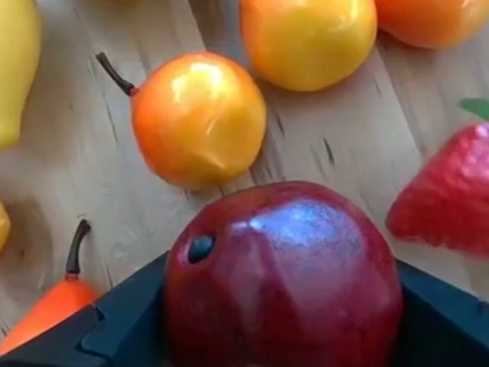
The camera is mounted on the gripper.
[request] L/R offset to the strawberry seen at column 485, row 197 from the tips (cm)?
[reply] Close to 4.1 cm to the right.
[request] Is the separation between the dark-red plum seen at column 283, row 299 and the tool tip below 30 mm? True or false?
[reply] False
